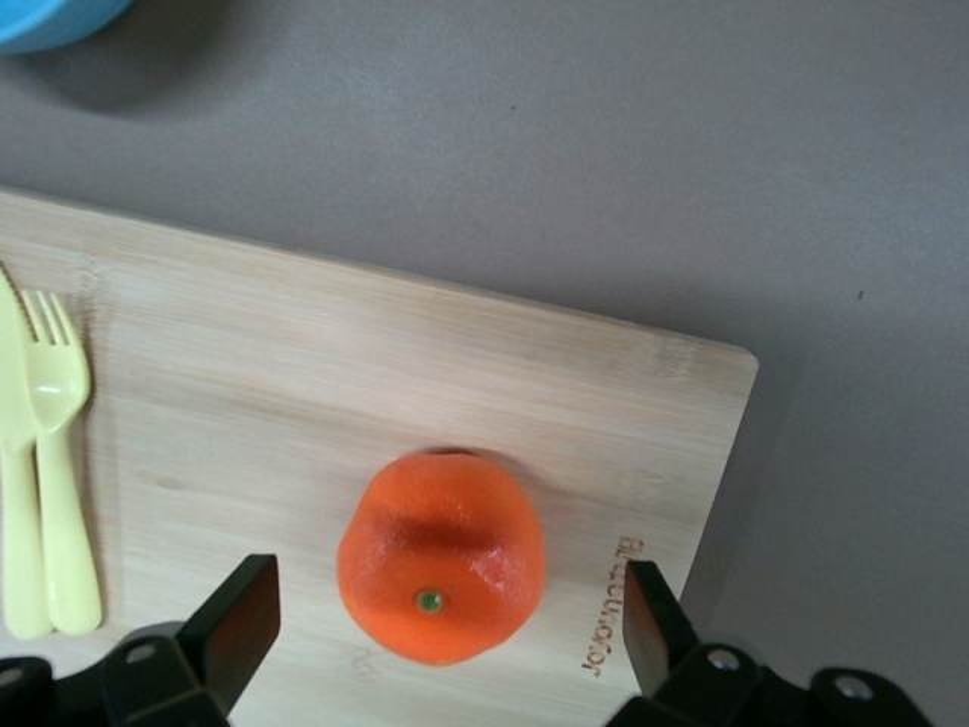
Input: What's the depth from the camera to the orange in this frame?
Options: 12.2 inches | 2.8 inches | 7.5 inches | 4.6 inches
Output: 7.5 inches
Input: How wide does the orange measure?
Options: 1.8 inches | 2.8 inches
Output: 2.8 inches
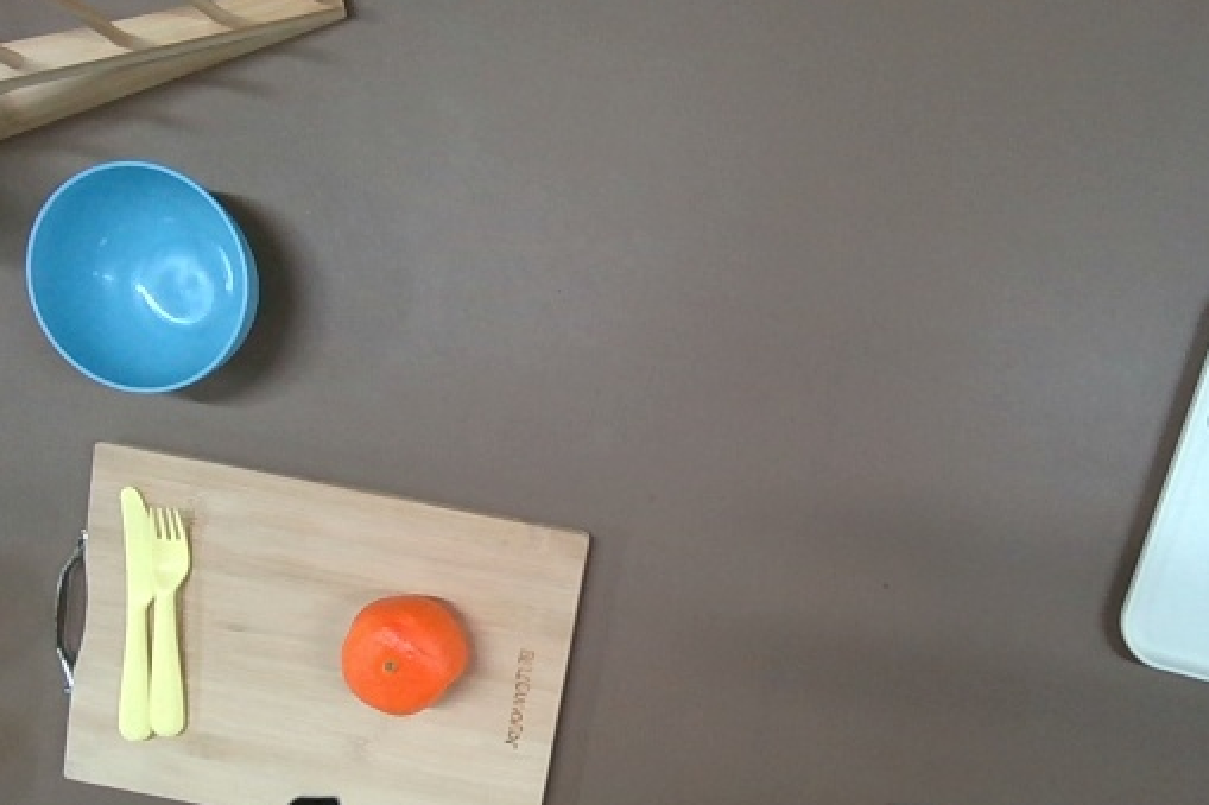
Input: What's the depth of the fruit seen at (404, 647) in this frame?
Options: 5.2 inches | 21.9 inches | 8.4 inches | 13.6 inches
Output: 21.9 inches
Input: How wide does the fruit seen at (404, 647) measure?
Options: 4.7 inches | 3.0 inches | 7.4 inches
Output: 3.0 inches
